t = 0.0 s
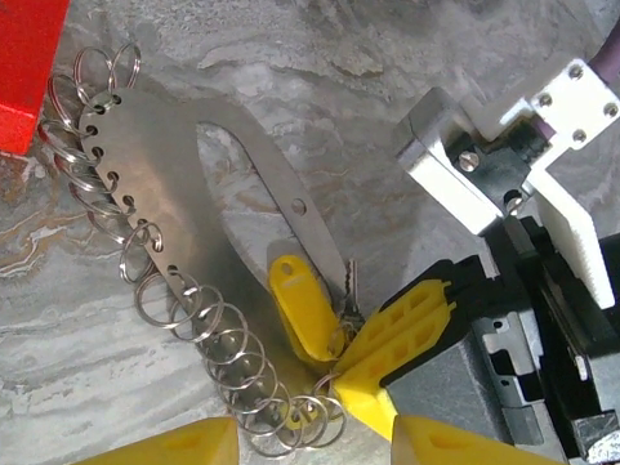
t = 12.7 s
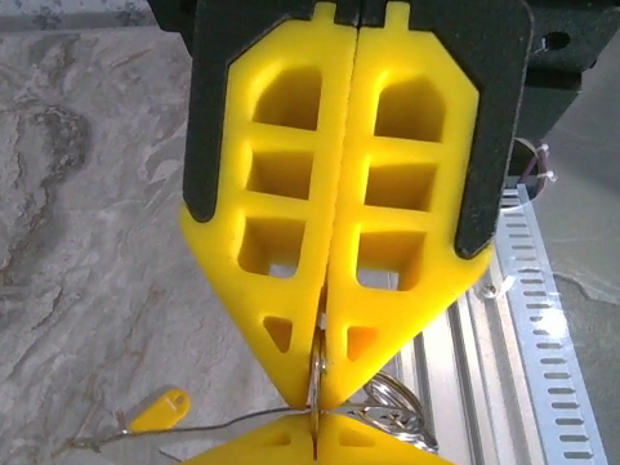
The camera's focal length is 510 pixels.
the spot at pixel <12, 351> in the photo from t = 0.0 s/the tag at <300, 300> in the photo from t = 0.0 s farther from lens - The tag at <300, 300> in the photo from t = 0.0 s
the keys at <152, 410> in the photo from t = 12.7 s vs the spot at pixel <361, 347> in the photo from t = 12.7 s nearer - The spot at pixel <361, 347> in the photo from t = 12.7 s
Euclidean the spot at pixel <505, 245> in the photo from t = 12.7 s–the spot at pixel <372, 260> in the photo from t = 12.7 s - 36.3 centimetres
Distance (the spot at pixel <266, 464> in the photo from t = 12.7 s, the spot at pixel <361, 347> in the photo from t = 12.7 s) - 2.4 centimetres
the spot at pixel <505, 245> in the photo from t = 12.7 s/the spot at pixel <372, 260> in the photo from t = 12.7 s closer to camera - The spot at pixel <372, 260> in the photo from t = 12.7 s
